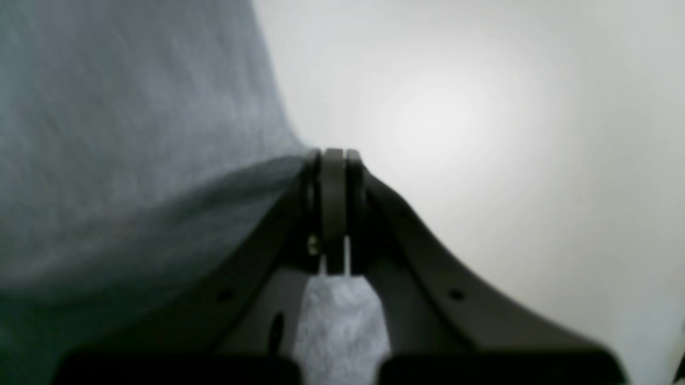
How far away does the spot at (547, 273) sit from the point where this was shot (centimetres)?
Answer:
19 cm
which is deeper the spot at (646, 29) or the spot at (424, 121)
Answer:
the spot at (646, 29)
Which has more distance from the camera: the spot at (608, 65) or the spot at (417, 140)?
Answer:
the spot at (608, 65)
How far is the spot at (649, 161) from where the picture was taken (centimetres)?
Answer:
20 cm
From where this photo was taken, how far away is the spot at (541, 240) (centimetres)?
Answer:
18 cm
